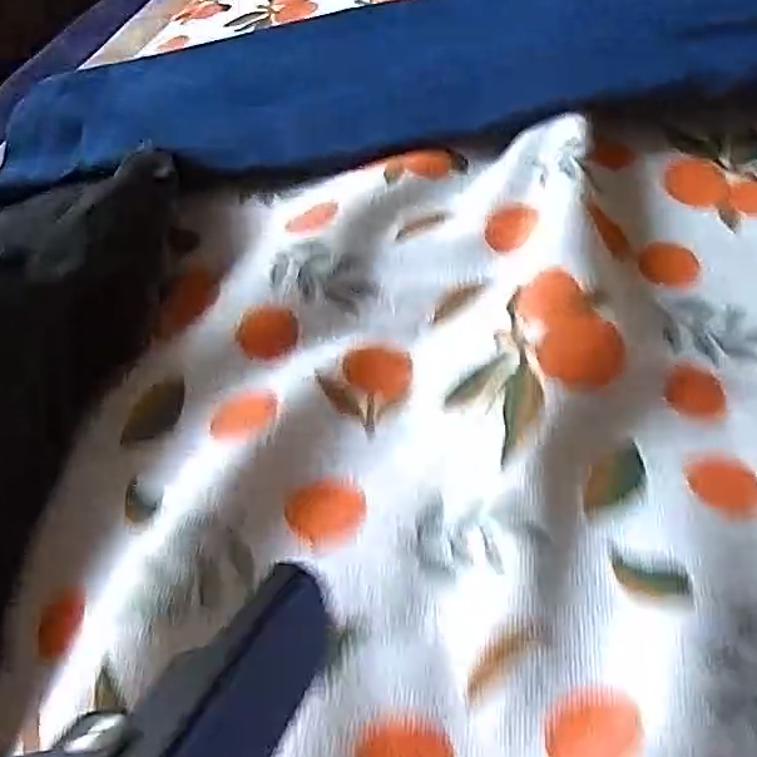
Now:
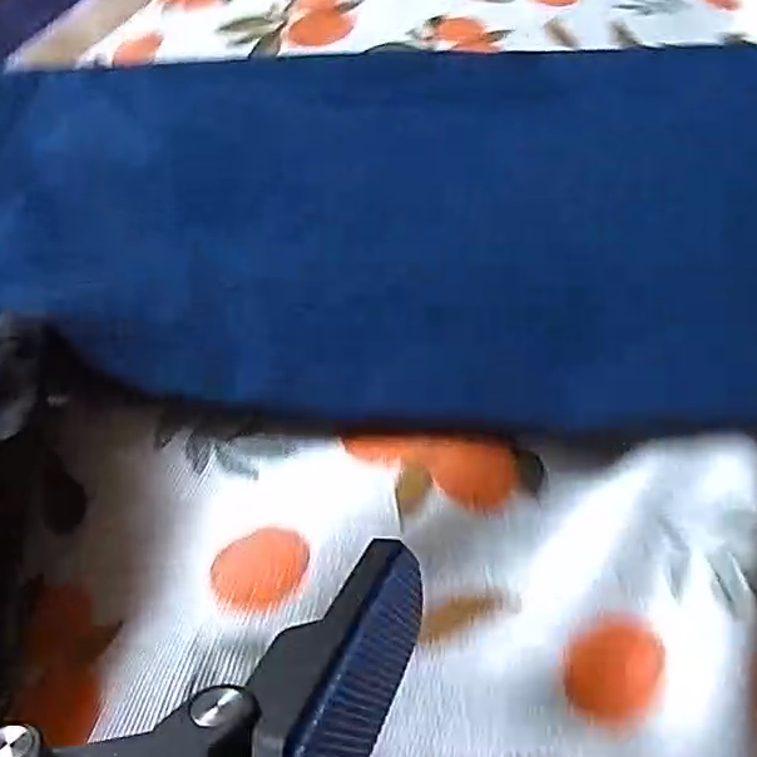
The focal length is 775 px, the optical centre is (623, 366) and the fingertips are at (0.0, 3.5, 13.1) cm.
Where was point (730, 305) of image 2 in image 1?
[562, 67]
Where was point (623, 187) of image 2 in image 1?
[496, 35]
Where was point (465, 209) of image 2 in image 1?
[403, 65]
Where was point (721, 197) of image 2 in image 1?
[556, 26]
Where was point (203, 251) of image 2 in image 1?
[249, 114]
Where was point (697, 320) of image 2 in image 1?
[543, 77]
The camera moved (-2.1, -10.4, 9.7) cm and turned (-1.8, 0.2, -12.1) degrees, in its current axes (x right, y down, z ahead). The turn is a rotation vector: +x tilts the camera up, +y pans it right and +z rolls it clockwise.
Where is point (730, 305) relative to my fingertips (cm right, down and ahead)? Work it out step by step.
In image 1: (562, 67)
Lens distortion: too large to triangulate
Depth ~ 16.4 cm
Right of the camera = (x - centre x) * depth / focal length = (730 - 623) * 16.4 / 775 = 2.3 cm
Down from the camera = (y - centre y) * depth / focal length = (305 - 366) * 16.4 / 775 = -1.3 cm
Offset = (right, down, depth) - fingertips = (2.3, -1.3, 16.4) - (0.0, 3.5, 13.1) = (2.3, -4.8, 3.3) cm
If I closed now, would that point be between the fingertips? no
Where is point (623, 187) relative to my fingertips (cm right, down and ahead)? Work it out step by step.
In image 1: (496, 35)
Lens distortion: too large to triangulate
Depth ~ 18.5 cm
Right of the camera = (x - centre x) * depth / focal length = (623 - 623) * 18.5 / 775 = 0.0 cm
Down from the camera = (y - centre y) * depth / focal length = (187 - 366) * 18.5 / 775 = -4.3 cm
Offset = (right, down, depth) - fingertips = (0.0, -4.3, 18.5) - (0.0, 3.5, 13.1) = (0.0, -7.8, 5.4) cm
If I closed now, would that point be between the fingertips? no
